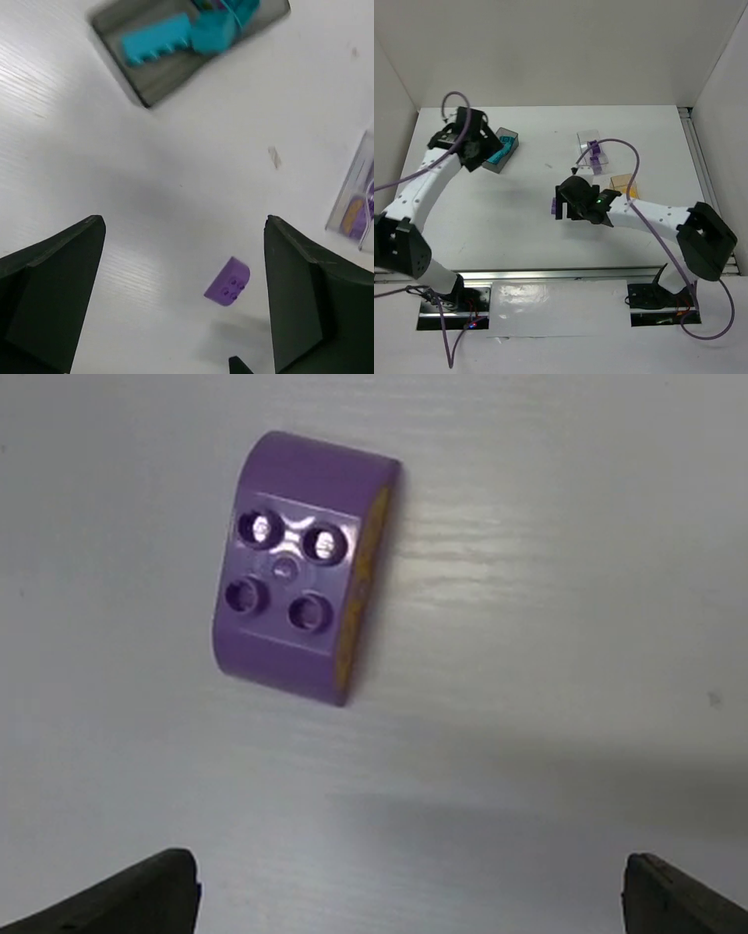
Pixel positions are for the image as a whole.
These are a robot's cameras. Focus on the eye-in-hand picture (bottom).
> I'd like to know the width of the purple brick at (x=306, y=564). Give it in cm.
approximately 3.6 centimetres
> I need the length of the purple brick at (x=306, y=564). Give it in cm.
approximately 5.9 centimetres
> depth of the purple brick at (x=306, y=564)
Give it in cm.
approximately 18.0 centimetres
